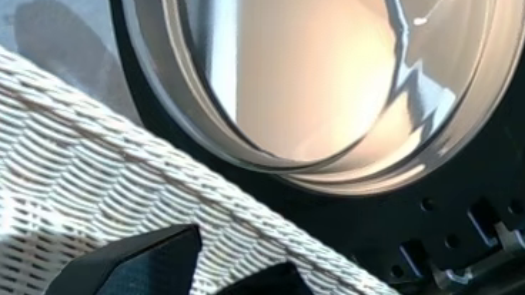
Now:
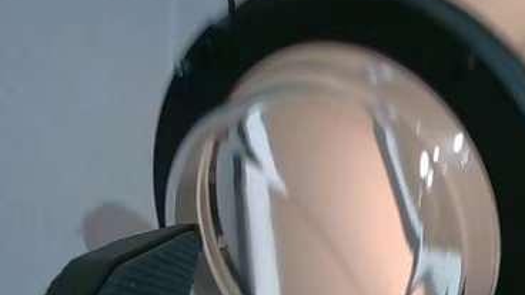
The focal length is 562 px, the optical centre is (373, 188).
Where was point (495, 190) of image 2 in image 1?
out of view
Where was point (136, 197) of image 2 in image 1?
[82, 3]
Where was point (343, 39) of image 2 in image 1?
out of view
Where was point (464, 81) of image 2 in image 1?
out of view
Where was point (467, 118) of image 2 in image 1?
out of view
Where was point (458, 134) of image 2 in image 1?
out of view
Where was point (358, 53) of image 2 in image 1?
out of view
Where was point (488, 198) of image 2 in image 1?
out of view
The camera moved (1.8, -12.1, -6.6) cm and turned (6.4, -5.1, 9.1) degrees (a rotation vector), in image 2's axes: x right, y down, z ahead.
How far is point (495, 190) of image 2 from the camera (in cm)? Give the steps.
In image 1: out of view, so can't triangulate
Depth ≈ 38.9 cm
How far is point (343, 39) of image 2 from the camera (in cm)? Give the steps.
In image 1: out of view, so can't triangulate
Depth ≈ 40.9 cm
